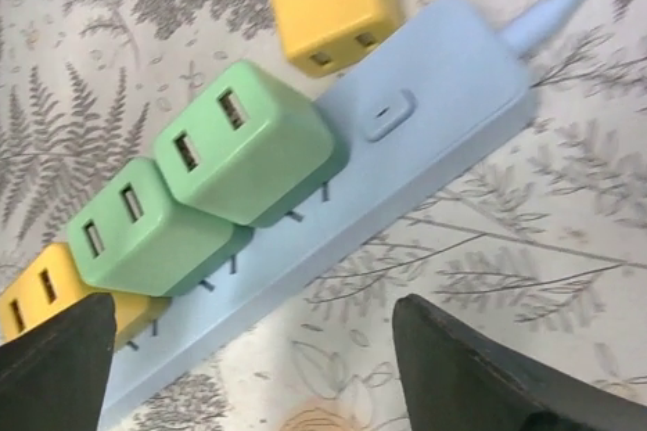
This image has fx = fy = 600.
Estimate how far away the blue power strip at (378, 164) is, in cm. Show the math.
Real size ≈ 4.7 cm
Endpoints: (325, 93), (411, 209)
Size in pixels = √((411 - 325)² + (209 - 93)²) = 144 px
Distance from the camera = focal length · real size / size in pixels = 600 · 4.7 / 144 = 19.6 cm
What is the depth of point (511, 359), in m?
0.099
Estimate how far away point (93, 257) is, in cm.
18.2
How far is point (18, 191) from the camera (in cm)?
32.8
